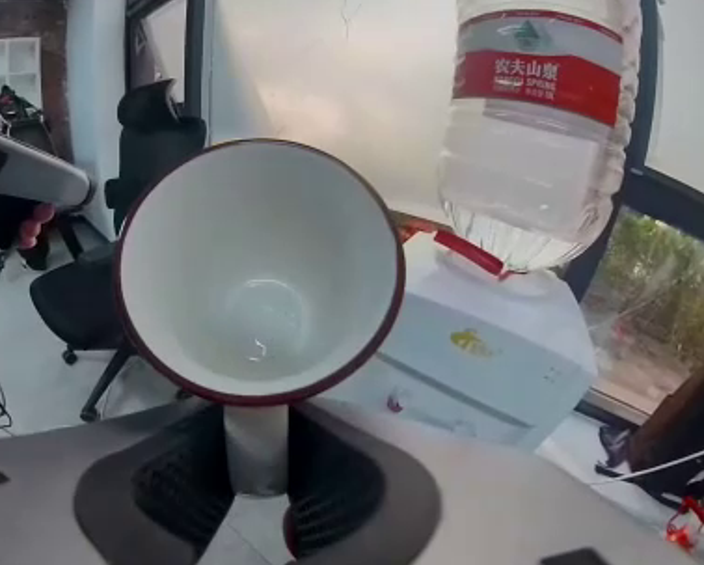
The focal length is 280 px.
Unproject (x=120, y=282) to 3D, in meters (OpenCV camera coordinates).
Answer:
(-0.066, 0.001, 0.063)

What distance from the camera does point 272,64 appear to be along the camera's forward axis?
38.08 inches

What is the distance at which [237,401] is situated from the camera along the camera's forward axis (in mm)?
71

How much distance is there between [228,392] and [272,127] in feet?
4.196

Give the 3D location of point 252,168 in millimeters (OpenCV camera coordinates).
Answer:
(-34, -41, 91)

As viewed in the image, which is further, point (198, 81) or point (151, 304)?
point (198, 81)

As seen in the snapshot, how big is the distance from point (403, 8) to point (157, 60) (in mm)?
1746

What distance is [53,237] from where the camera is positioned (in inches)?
59.04

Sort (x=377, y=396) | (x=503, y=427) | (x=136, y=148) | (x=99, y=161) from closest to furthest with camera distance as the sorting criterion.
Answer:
(x=503, y=427) → (x=377, y=396) → (x=136, y=148) → (x=99, y=161)

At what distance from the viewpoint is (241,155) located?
0.088 m

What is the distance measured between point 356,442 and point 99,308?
0.952 metres

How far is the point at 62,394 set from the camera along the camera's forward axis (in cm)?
76.0

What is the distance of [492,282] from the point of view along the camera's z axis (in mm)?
380

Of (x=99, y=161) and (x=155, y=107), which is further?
(x=99, y=161)

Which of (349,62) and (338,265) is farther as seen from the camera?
(349,62)

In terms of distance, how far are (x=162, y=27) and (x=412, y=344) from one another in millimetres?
2317

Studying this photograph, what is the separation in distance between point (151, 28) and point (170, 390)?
94.02 inches

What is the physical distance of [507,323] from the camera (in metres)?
0.326

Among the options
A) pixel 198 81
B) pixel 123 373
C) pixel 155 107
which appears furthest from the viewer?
pixel 198 81

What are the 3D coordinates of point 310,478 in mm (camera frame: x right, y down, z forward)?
(-11, 67, 87)

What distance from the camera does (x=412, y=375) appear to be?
0.423 metres

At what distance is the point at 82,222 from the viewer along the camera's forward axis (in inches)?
78.46

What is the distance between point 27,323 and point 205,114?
1.652m
